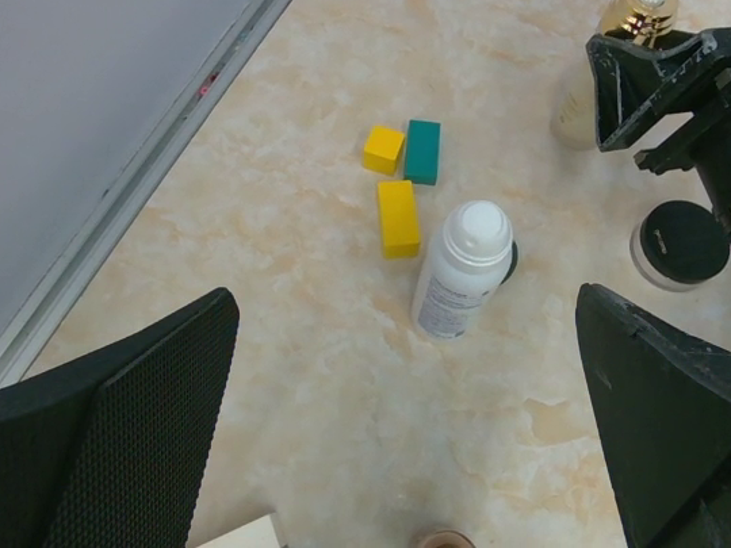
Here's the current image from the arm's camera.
Would shifting the black round compact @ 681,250 to the right, in the camera's view, reduce its clearance from the white bottle @ 470,246? Answer: No.
To separate the black round compact from the white bottle @ 470,246 by inserting the gripper between them, on which side of the white bottle @ 470,246 does it enter in the image, left or right? Answer: Right.
If the rule is 'grab the black round compact unless it is closer to the camera than the white bottle @ 470,246', should the black round compact be grabbed? Answer: Yes.
